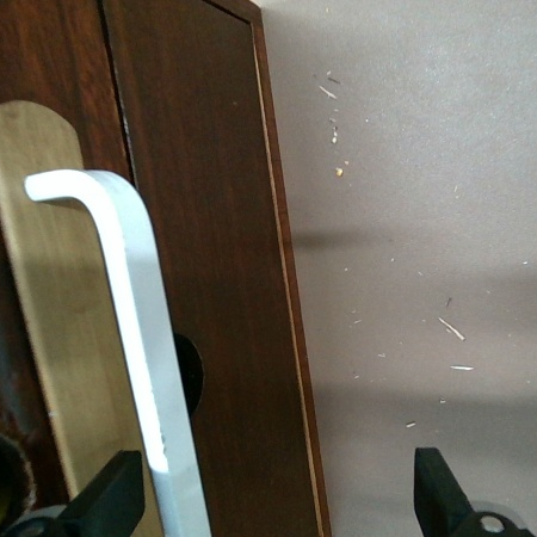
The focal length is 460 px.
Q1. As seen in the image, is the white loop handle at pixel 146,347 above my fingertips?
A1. yes

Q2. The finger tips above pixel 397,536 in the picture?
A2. yes

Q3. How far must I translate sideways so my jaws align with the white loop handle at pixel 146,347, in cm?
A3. left 3.5 centimeters

